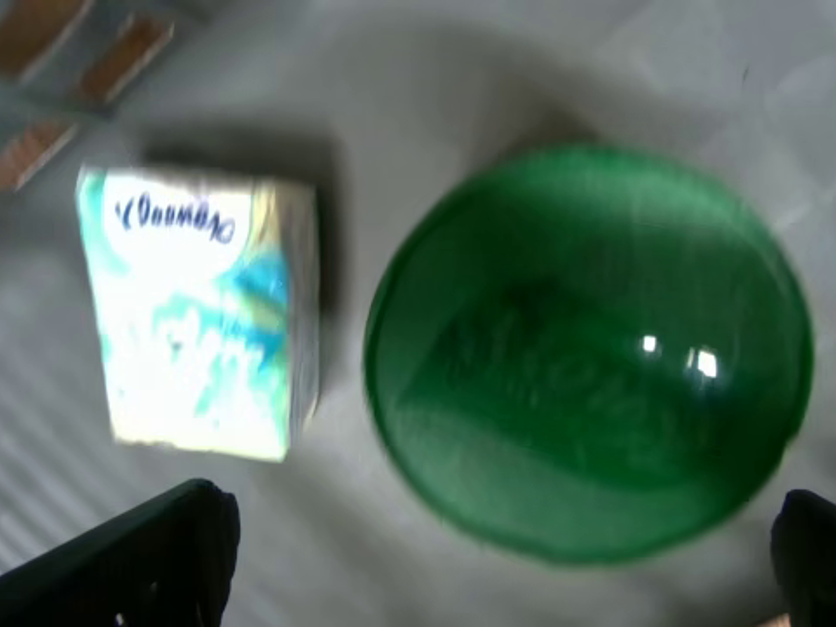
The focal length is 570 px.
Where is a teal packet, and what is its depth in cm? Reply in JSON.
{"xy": [202, 255], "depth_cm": 13.7}
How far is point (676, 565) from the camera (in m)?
0.190
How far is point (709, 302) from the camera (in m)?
0.075
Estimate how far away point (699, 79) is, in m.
0.147
